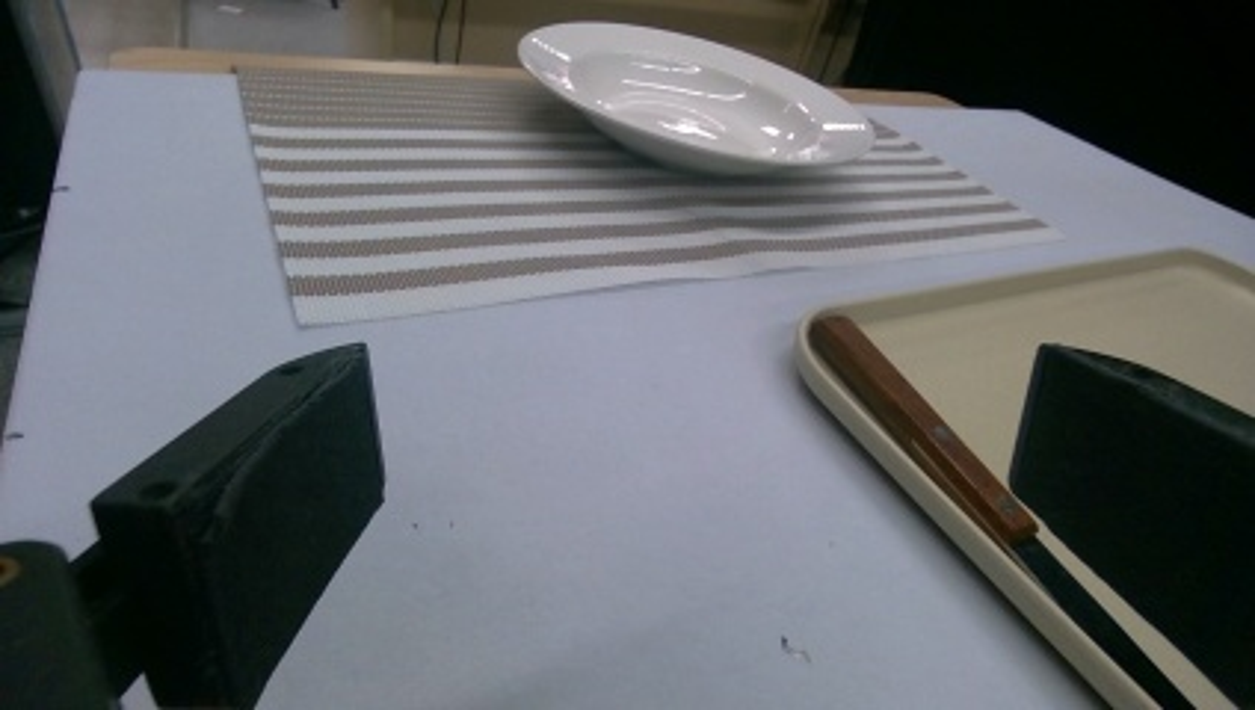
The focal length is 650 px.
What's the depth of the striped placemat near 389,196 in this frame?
Approximately 11 inches.

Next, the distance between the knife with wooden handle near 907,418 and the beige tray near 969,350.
Approximately 3 inches.

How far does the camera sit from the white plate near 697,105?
Approximately 17 inches.

